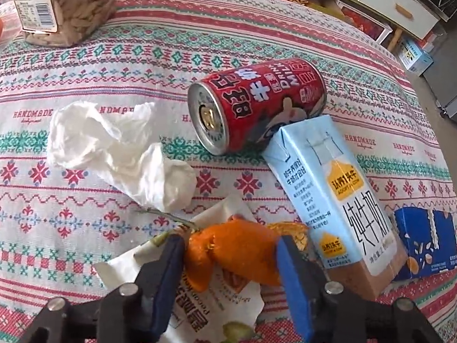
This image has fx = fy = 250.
Operator: depth check: the crumpled tissue vs the red can, which is farther
a) the crumpled tissue
b) the red can
Robot: b
Operator: How much is the width of the red can?
a) 72 millimeters
b) 103 millimeters
c) 50 millimeters
Robot: c
Operator: Is it the snack wrapper or the pale blue milk carton that's closer to the camera?
a) the snack wrapper
b) the pale blue milk carton
Robot: a
